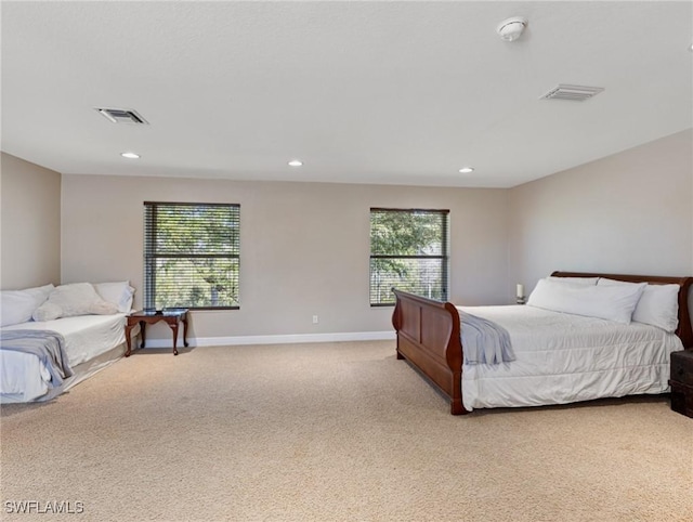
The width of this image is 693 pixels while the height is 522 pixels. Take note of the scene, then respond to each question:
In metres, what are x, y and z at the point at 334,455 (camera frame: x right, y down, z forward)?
(-0.08, 1.27, 2.32)

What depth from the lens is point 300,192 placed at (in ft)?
17.6

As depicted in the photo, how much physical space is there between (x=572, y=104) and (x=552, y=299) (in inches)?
91.4

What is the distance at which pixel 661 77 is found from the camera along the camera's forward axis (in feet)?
7.47

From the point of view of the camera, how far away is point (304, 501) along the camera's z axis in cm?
188

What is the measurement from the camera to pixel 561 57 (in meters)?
2.04

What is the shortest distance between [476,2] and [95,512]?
10.1 ft

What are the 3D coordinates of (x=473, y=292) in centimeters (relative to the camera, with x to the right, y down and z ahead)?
(209, 52, 581)

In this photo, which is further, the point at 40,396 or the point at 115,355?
the point at 115,355

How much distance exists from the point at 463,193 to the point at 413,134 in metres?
2.77

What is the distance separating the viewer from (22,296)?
3916mm

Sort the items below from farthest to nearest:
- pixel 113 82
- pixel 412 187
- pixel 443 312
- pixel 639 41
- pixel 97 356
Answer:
pixel 412 187 → pixel 97 356 → pixel 443 312 → pixel 113 82 → pixel 639 41

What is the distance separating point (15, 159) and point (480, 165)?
18.0 ft

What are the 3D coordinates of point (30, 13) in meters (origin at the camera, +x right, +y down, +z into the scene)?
(-1.49, -1.17, 1.67)

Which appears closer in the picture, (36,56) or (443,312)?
(36,56)

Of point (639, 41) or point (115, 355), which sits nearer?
point (639, 41)

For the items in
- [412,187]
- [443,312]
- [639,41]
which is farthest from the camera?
[412,187]

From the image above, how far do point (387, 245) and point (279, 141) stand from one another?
2647mm

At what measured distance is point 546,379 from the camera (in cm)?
300

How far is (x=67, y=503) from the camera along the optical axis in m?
1.88

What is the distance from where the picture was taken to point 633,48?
1951 mm

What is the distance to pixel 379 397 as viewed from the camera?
3268 millimetres

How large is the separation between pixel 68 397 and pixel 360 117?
3659mm
